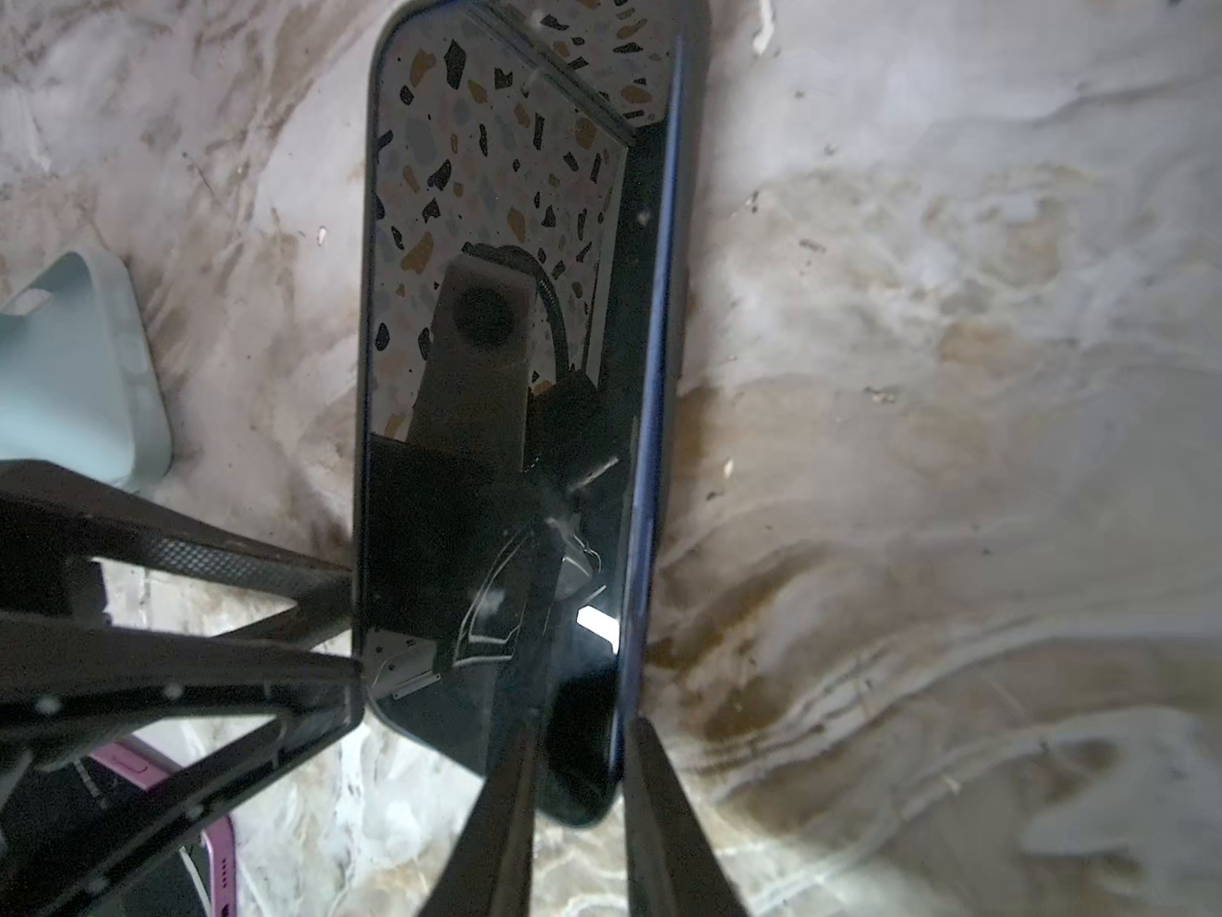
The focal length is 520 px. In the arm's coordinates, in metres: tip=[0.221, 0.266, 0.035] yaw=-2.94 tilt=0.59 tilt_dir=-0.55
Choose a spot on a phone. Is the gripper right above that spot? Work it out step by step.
Phone: pixel (532, 106)
Spot straight below the gripper: (583, 738)
Error right in the image ≈ -0.009 m
Error up in the image ≈ 0.108 m
Image right, in the arm's axes = (cos(yaw), sin(yaw)) = (cos(-2.94), sin(-2.94)) = (-0.980, -0.200)
Image up, in the arm's axes = (-sin(yaw), cos(yaw)) = (0.200, -0.980)
Move = error right × image right + error up × image up = -0.009 × (-0.980, -0.200) + 0.108 × (0.200, -0.980) = (0.030, -0.104) m
Goal = tip + move = (0.221, 0.266) + (0.030, -0.104) = (0.251, 0.162) m
Distance to move = √(0.030² + (-0.104)²) = 0.108 m
Lined up (within 0.02 m)? 0.108 ≥ 0.02, so no
